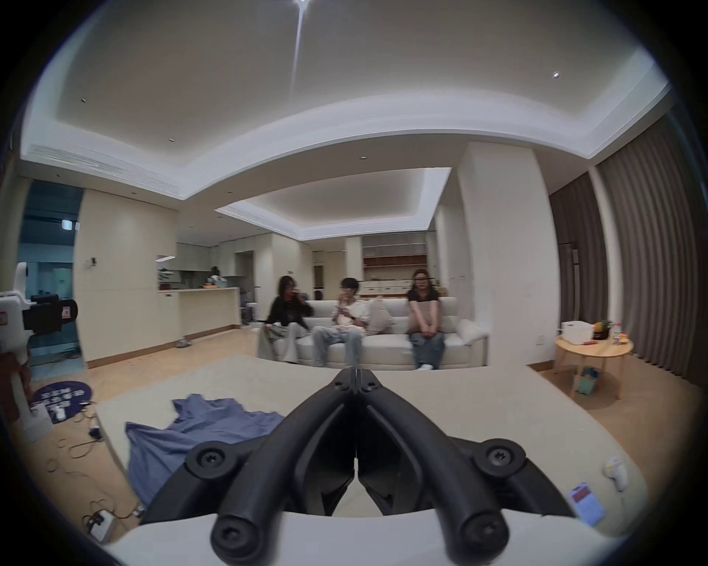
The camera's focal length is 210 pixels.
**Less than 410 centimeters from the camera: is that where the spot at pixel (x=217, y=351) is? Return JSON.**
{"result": true}

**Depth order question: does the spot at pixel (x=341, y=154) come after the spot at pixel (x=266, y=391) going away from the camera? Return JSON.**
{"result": true}

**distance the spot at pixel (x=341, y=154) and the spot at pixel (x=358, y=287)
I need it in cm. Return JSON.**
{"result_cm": 158}

